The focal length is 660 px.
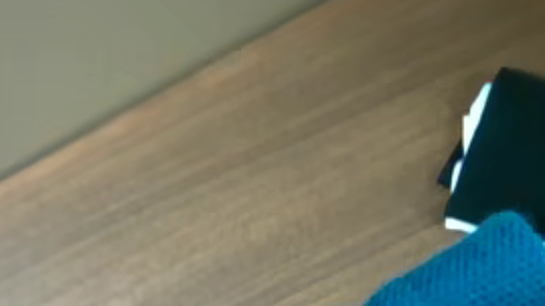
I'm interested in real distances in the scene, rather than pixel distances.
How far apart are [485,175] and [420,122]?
0.081 metres

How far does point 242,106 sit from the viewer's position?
23.80 inches

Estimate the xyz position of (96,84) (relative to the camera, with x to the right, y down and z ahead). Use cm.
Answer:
(-15.3, -6.0, 59.2)

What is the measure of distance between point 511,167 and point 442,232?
2.86 inches

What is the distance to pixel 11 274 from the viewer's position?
23.37 inches

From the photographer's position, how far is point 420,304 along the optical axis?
88 mm

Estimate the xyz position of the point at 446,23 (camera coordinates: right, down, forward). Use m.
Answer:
(0.158, -0.117, 0.584)

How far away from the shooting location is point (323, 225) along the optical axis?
53.2 centimetres

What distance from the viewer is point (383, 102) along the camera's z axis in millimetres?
567

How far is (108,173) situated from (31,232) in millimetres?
84

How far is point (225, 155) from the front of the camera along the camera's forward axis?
1.923ft

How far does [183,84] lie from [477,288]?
563mm

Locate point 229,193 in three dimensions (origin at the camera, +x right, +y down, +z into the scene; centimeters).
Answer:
(-3.5, 3.5, 56.9)

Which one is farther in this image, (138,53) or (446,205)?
(138,53)

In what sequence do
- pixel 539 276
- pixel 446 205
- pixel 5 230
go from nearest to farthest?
pixel 539 276 < pixel 446 205 < pixel 5 230

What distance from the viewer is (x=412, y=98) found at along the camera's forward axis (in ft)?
1.837

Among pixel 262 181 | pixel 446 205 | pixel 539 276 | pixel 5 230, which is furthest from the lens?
pixel 5 230

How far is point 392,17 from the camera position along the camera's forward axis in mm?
603

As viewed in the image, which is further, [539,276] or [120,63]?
[120,63]

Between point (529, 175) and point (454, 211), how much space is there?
6.2 centimetres

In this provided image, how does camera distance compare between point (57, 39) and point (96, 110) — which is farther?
point (96, 110)

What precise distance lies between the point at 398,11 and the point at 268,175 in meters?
0.196

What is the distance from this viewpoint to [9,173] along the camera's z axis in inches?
25.13
